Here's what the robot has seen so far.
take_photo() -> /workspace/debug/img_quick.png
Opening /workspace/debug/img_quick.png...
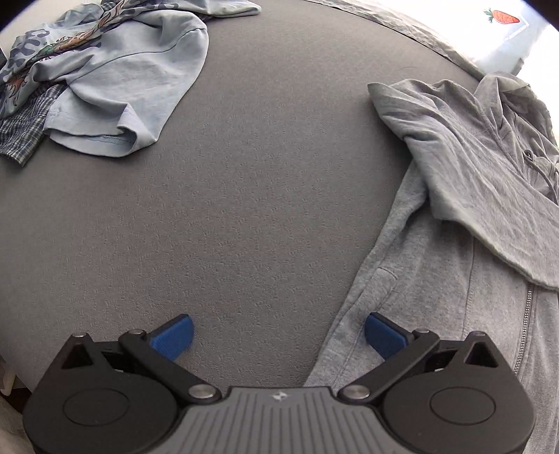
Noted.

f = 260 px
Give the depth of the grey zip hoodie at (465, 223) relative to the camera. About 15.6 centimeters.
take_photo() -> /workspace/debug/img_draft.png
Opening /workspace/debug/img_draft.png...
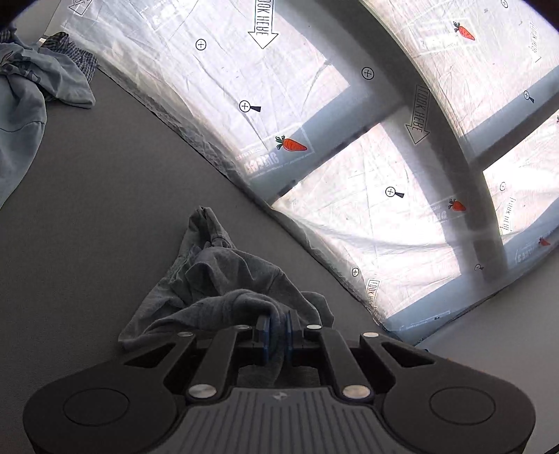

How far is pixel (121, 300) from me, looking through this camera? About 25.7 centimeters.
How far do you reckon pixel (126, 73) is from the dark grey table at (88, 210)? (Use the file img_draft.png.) About 43.5 centimeters.
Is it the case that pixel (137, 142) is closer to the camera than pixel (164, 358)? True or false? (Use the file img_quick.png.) False.
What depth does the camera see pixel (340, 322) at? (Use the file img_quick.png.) About 15.1 centimeters.
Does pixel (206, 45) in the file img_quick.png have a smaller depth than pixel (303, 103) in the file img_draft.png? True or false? True.
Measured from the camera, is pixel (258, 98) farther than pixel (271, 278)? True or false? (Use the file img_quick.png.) True.
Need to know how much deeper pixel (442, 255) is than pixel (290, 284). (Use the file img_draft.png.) About 36.5 centimeters.
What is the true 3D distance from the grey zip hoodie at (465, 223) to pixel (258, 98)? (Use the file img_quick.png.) About 20.6 centimeters.
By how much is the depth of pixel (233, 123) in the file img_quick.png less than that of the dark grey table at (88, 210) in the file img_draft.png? 7.0 centimeters.
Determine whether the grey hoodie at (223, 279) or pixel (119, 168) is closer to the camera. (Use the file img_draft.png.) The grey hoodie at (223, 279).
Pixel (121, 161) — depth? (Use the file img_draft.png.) About 35.4 centimeters.
